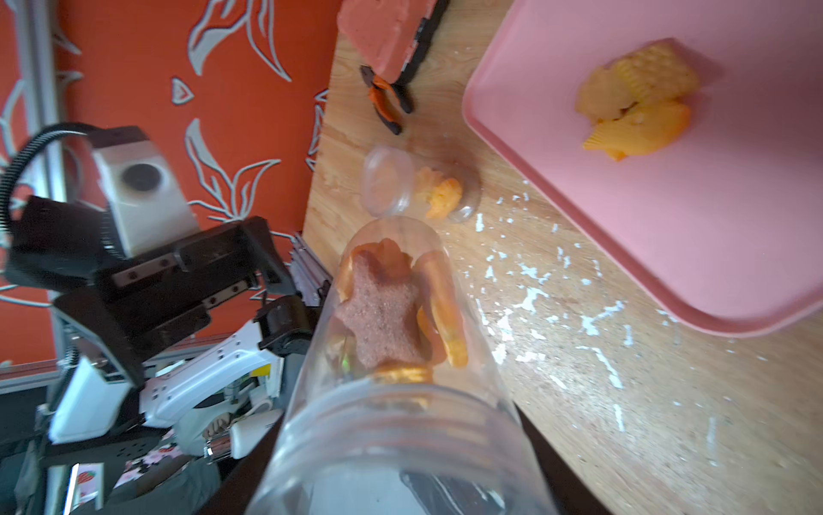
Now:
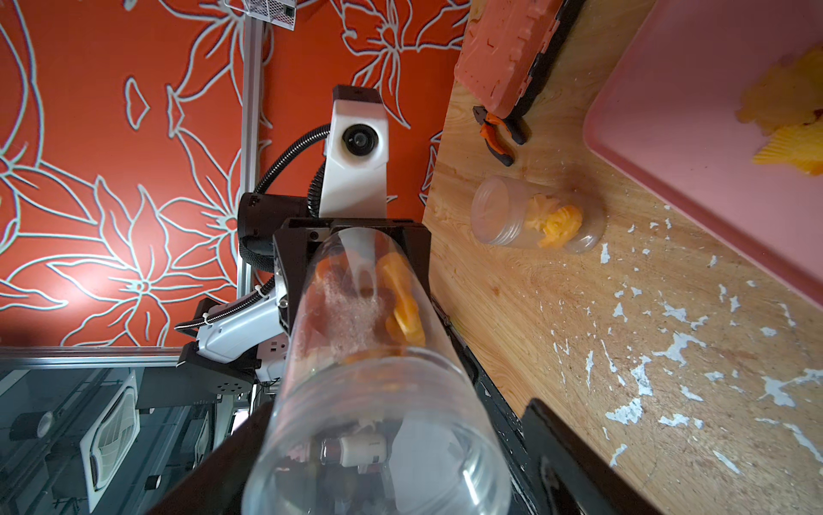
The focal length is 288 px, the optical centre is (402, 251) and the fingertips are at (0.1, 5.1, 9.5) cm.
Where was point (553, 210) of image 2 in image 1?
[438, 183]
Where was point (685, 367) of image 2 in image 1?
[534, 314]
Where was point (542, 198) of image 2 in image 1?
[427, 170]
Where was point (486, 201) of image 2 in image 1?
[374, 173]
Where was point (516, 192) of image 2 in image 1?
[403, 164]
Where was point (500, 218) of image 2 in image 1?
[389, 191]
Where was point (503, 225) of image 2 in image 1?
[392, 197]
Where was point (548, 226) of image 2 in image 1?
[434, 198]
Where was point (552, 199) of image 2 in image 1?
[437, 172]
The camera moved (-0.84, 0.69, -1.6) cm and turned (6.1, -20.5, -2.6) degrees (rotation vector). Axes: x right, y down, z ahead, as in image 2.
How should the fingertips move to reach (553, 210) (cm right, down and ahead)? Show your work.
In image 1: (438, 183)
Lens distortion: small
Without the rotation = (438, 183) rotated by (-6.1, 20.5, 2.6) degrees = (554, 213)
Shift in y = 213 − 210 = 3 px, too small to triangulate
Depth ≈ 29.2 cm
Right of the camera ≈ 15.3 cm
Down from the camera ≈ -3.8 cm
Offset = (right, down, depth) − fingertips = (15.3, -3.8, 29.2) − (0.1, 5.1, 9.5) = (15.2, -8.9, 19.7) cm
Between the fingers? no
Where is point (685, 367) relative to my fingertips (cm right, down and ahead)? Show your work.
In image 1: (534, 314)
Lens distortion: small, but non-square pixels can throw off triangulation
Depth ≈ 22.8 cm
Right of the camera ≈ 22.4 cm
Down from the camera ≈ 8.6 cm
Offset = (right, down, depth) − fingertips = (22.4, 8.6, 22.8) − (0.1, 5.1, 9.5) = (22.3, 3.5, 13.3) cm
Between the fingers? no
